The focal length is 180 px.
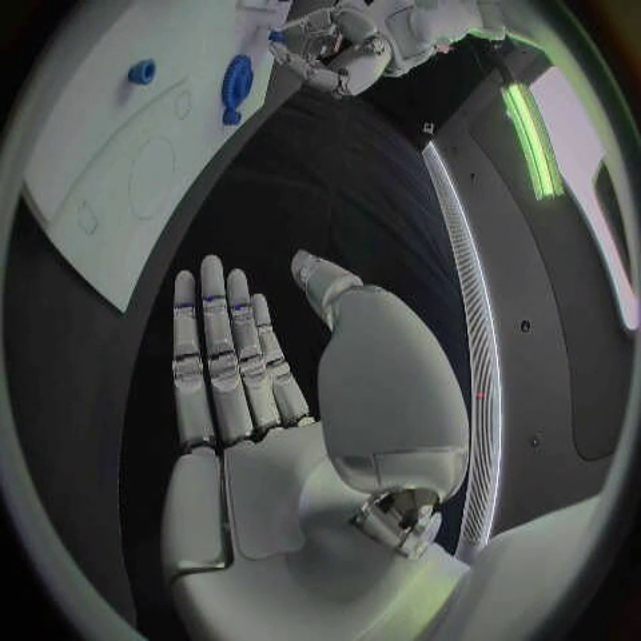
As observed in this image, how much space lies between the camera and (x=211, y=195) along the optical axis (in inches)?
9.20

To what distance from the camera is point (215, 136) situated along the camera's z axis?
17.0 centimetres

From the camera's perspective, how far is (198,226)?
215 millimetres

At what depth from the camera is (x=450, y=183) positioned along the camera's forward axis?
1762 mm

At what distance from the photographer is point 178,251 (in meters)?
0.194

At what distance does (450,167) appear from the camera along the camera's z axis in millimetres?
1750

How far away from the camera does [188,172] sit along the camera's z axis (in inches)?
6.01

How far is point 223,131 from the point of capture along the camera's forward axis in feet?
0.594

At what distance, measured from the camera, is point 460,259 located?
1.623 metres
